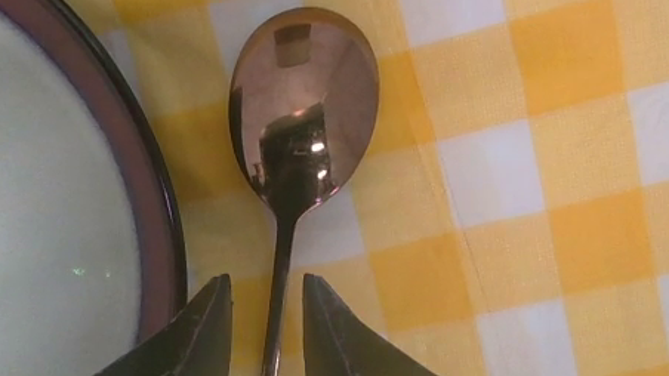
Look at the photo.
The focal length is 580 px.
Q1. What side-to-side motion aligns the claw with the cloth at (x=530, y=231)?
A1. Approximately 7 cm to the right.

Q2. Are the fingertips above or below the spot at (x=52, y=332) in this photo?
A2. In the photo, the fingertips are above the spot at (x=52, y=332).

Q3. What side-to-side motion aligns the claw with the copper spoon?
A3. Approximately 1 cm to the right.

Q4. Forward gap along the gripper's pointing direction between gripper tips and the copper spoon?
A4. Looks like 4 cm.

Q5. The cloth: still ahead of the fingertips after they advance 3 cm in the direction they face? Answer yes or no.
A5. no

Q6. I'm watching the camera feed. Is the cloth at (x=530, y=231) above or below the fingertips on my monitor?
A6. In the shot, the cloth at (x=530, y=231) is above the fingertips.

